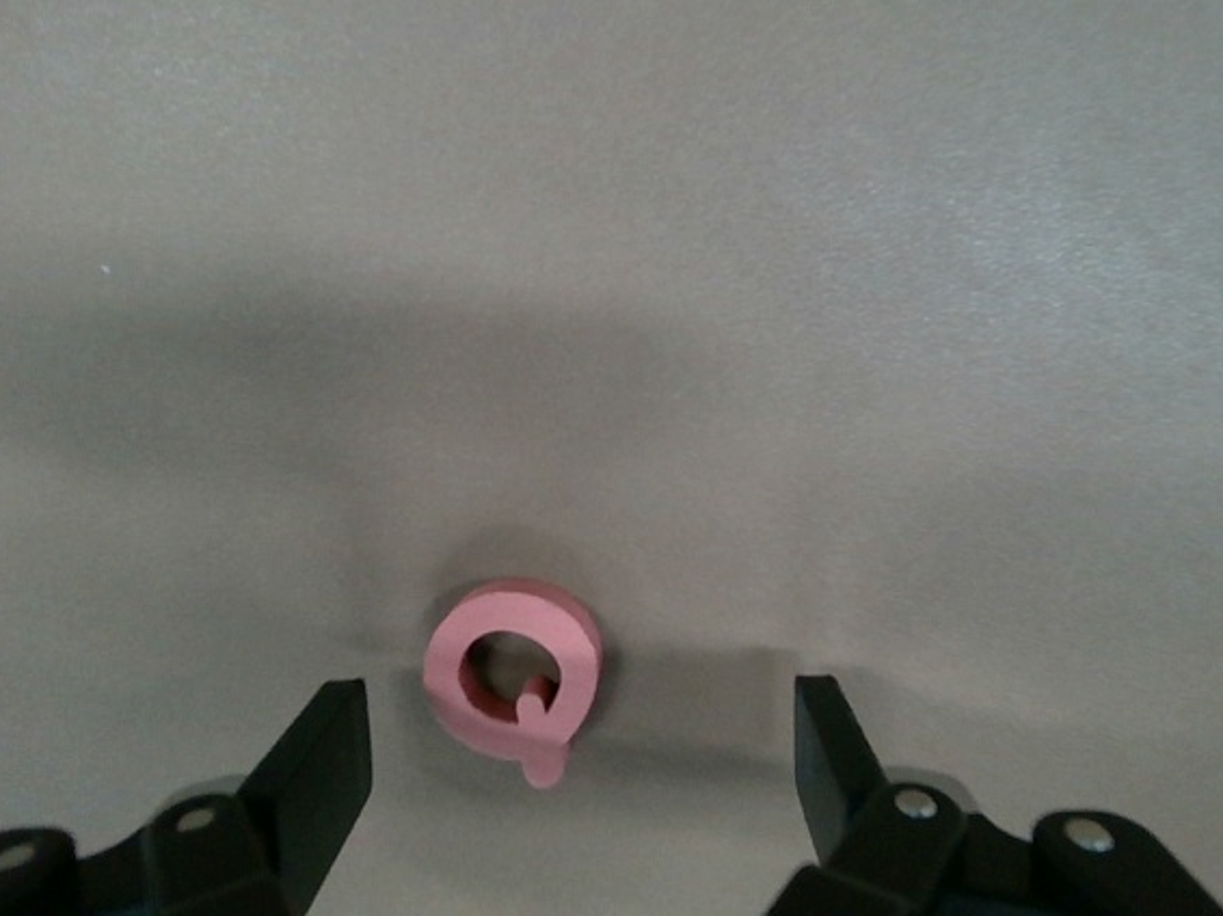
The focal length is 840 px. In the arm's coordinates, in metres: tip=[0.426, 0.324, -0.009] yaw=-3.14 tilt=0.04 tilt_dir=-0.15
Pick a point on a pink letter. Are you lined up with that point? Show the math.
Pink letter: pixel (515, 677)
Where the gripper would land: (581, 705)
Gap right in the picture: about -0.012 m
Gap up in the picture: about 0.007 m
Picture right, in the arm's axes = (cos(yaw), sin(yaw)) = (cos(-3.14), sin(-3.14)) = (-1.000, -0.002)
Picture up, in the arm's axes = (-sin(yaw), cos(yaw)) = (0.002, -1.000)
Move = gap right * picture right + gap up * picture up = -0.012 * (-1.000, -0.002) + 0.007 * (0.002, -1.000) = (0.012, -0.007) m
Target = tip + move = (0.426, 0.324) + (0.012, -0.007) = (0.438, 0.317) m
Distance to move = sqrt(0.012^2 + (-0.007)^2) = 0.014 m
Lined up (within 0.02 m)? 0.014 < 0.02, so yes
